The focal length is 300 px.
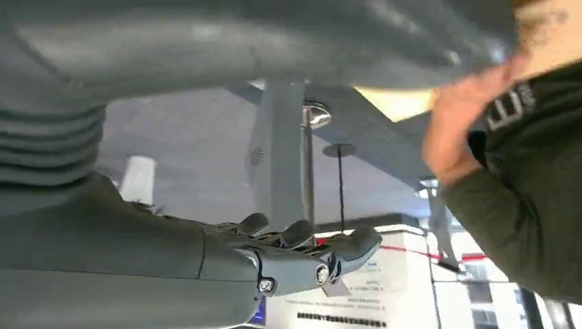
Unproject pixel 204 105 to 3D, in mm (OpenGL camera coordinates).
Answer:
(-576, 400, -1952)

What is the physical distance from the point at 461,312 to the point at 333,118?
4.231m

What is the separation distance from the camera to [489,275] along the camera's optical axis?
14.493ft

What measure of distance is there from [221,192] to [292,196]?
2797 mm

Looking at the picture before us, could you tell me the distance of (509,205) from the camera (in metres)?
0.592

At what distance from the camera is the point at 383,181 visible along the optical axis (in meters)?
3.453

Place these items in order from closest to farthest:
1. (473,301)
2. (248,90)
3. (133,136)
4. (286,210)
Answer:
(286,210) → (248,90) → (133,136) → (473,301)

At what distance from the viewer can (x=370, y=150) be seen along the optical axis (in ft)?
8.592

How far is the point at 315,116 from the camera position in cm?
203.4

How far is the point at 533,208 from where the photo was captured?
573 mm

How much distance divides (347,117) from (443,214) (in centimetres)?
183.6

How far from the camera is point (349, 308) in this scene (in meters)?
4.991

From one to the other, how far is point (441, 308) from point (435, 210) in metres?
2.443

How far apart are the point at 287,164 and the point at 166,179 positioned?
2.552m

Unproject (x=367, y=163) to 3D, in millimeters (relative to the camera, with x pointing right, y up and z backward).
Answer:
(744, 30, -2922)

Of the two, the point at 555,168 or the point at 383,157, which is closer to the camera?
the point at 555,168

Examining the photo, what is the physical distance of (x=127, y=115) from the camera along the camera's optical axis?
2075mm

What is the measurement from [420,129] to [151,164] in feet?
8.013

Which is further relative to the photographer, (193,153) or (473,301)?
(473,301)

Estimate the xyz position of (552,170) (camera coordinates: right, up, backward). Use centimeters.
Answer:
(49.2, -0.7, -55.3)

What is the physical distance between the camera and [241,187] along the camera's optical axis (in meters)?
3.729

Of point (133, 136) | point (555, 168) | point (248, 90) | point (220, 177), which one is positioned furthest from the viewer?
point (220, 177)

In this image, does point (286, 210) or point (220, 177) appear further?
point (220, 177)
